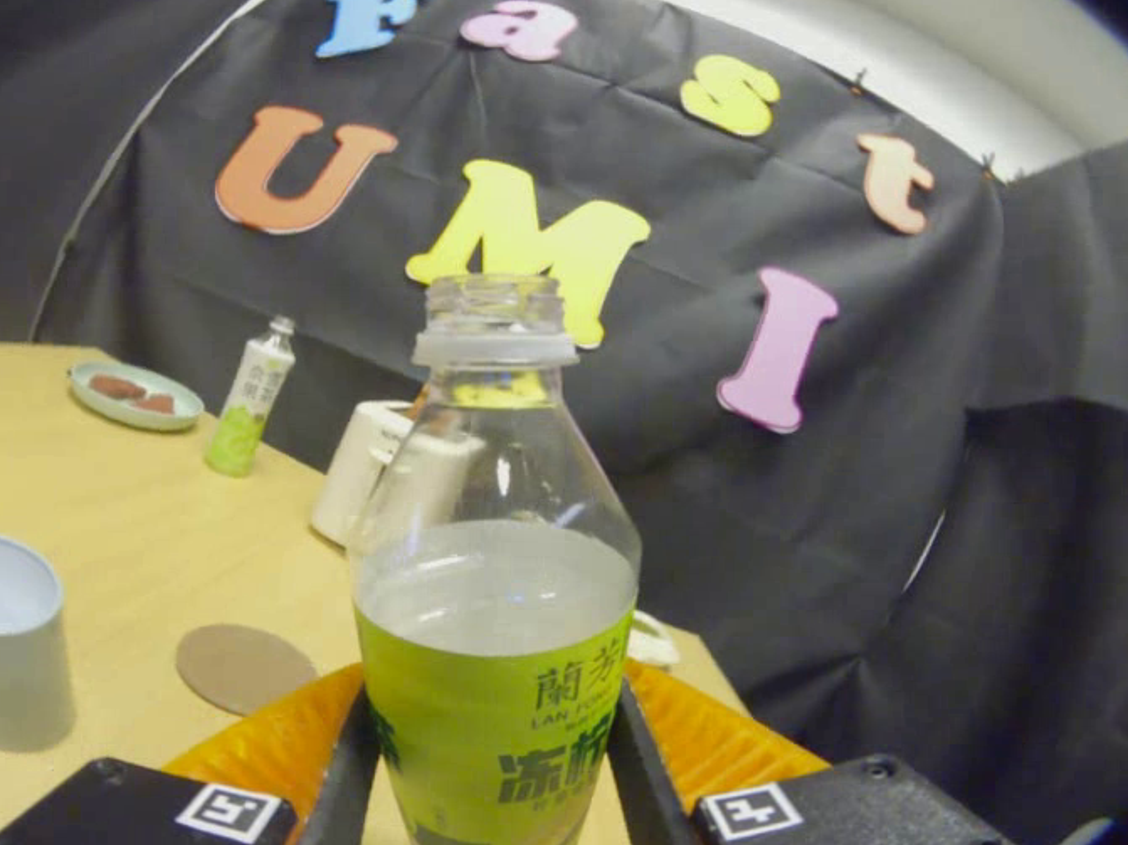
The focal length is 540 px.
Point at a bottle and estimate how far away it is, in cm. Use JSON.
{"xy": [495, 546], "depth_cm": 9.6}
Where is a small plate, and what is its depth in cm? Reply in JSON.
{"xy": [152, 420], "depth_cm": 63.6}
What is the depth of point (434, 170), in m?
0.820
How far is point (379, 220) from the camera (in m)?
0.824
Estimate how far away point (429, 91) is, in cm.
81.2
